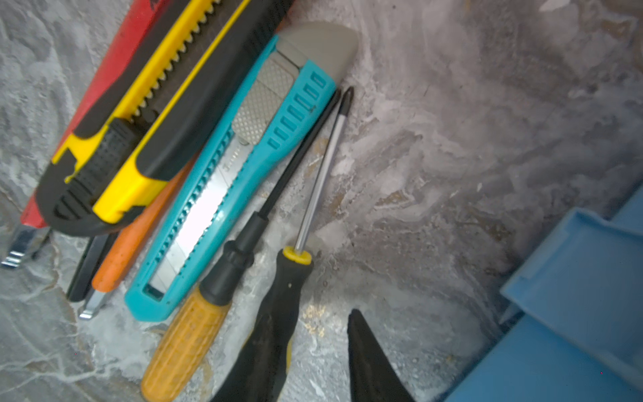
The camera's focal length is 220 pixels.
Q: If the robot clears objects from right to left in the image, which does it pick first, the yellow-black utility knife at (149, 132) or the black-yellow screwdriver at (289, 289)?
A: The black-yellow screwdriver
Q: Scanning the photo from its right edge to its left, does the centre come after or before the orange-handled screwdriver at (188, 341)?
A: Before
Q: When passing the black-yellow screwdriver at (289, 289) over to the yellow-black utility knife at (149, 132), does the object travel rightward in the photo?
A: No
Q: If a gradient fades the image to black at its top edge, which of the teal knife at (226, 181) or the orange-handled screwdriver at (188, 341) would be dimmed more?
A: The teal knife
